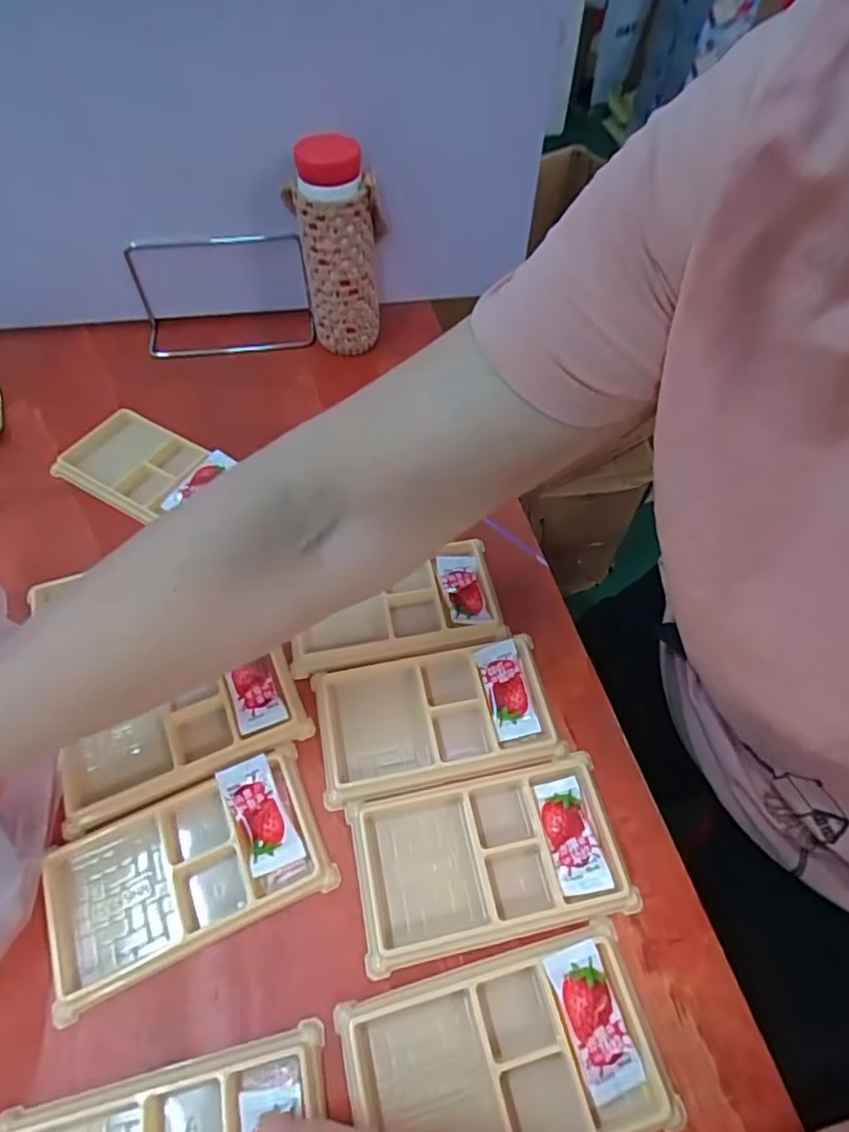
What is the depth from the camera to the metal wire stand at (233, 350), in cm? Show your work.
Opposite edges: (140, 301), (308, 291)
True size parallel to the image plane: about 14.8 cm
Size in the image = sqrt((308 - 140)^2 + (301 - 291)^2) = 168 px
Focal length: about 610 px
Depth = focal length * true size / size in the image = 610 * 14.8 / 168 = 53.7 cm
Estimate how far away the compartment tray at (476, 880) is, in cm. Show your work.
Opposite edges: (360, 895), (612, 830)
True size parallel to the image plane: about 13.5 cm
Size in the image = sqrt((612 - 360)^2 + (895 - 830)^2) = 260 px
Depth = focal length * true size / size in the image = 610 * 13.5 / 260 = 31.7 cm
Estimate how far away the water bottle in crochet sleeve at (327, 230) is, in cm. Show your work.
Opposite edges: (315, 134), (368, 351)
True size parallel to the image plane: about 18.1 cm
Size in the image = sqrt((368 - 315)^2 + (351 - 134)^2) = 223 px
Depth = focal length * true size / size in the image = 610 * 18.1 / 223 = 49.5 cm
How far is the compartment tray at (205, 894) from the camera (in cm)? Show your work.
Opposite edges: (49, 945), (313, 813)
True size parallel to the image plane: about 15.2 cm
Size in the image = sqrt((313 - 49)^2 + (945 - 813)^2) = 295 px
Depth = focal length * true size / size in the image = 610 * 15.2 / 295 = 31.4 cm
